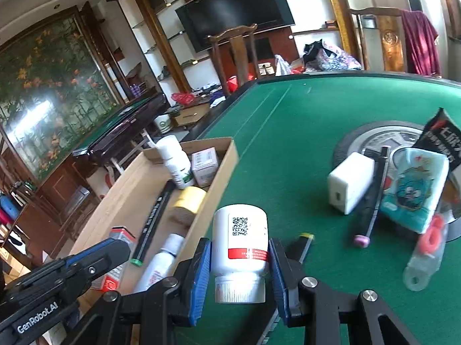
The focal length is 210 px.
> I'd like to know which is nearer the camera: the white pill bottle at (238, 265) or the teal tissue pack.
The white pill bottle.
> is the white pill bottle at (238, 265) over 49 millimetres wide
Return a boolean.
False
